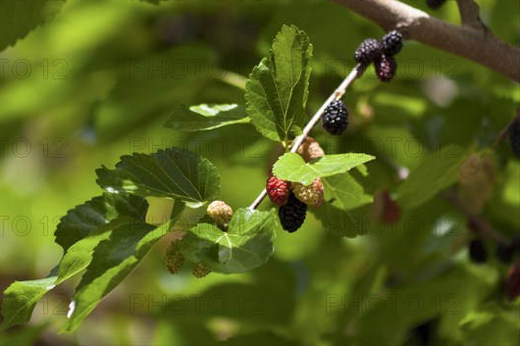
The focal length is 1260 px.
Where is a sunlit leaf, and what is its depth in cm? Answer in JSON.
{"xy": [281, 86], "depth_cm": 59.7}
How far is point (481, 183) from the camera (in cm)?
71.2
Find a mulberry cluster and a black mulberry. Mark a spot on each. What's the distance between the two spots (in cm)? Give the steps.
Mulberry cluster: at (381, 54), depth ≈ 65.4 cm
Black mulberry: at (292, 214), depth ≈ 59.1 cm
Gap in the image plane ≈ 9.4 cm
Depth gap = 65.4 - 59.1 = 6.3 cm
Distance = sqrt(gap in the image plane^2 + depth gap^2) = sqrt(9.4^2 + 6.3^2) = 11.3 cm
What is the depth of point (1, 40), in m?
0.725
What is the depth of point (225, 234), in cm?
56.8
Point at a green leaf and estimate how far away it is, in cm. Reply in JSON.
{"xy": [63, 271], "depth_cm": 56.9}
